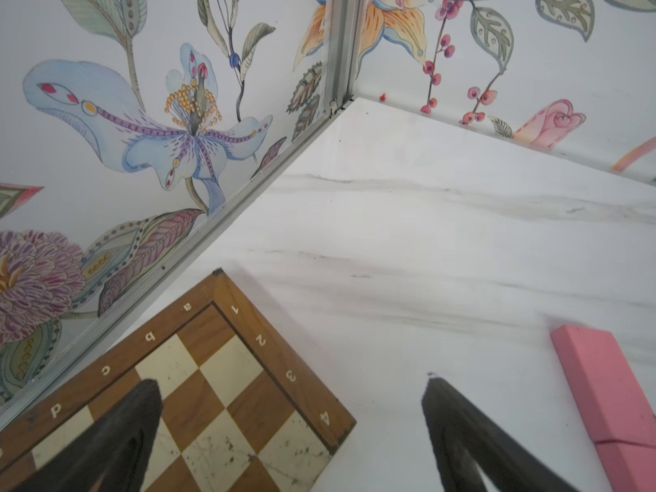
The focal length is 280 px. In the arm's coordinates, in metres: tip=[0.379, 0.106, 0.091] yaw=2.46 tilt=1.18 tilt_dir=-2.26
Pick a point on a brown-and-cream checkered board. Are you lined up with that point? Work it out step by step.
Brown-and-cream checkered board: at (244, 323)
Spot straight below the gripper: (294, 424)
Gap right in the picture ≈ -0.029 m
Gap up in the picture ≈ 0.049 m
Picture right, in the arm's axes = (cos(yaw), sin(yaw)) = (cos(2.46), sin(2.46)) = (-0.777, 0.630)
Picture up, in the arm's axes = (-sin(yaw), cos(yaw)) = (-0.630, -0.777)
Move = gap right × picture right + gap up × picture up = -0.029 × (-0.777, 0.630) + 0.049 × (-0.630, -0.777) = (-0.008, -0.056) m
Target = tip + move = (0.379, 0.106) + (-0.008, -0.056) = (0.371, 0.050) m
Distance to move = √((-0.008)² + (-0.056)²) = 0.057 m
Lined up (within 0.02 m)? 0.057 ≥ 0.02, so no
